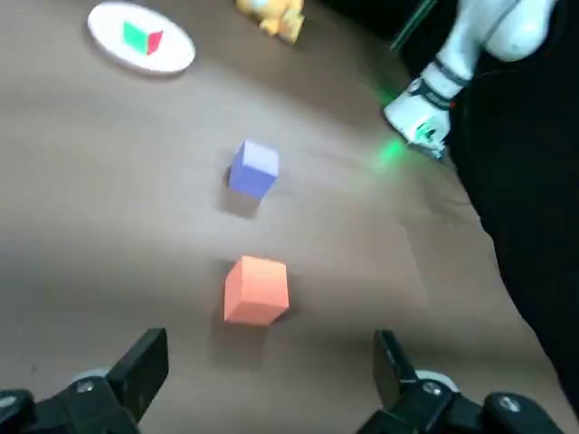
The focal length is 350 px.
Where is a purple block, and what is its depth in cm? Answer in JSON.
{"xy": [254, 174], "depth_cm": 54.6}
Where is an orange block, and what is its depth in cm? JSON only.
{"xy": [256, 284], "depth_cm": 41.9}
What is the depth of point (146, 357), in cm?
12.1
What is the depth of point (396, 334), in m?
0.570
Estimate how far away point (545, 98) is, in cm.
86.4
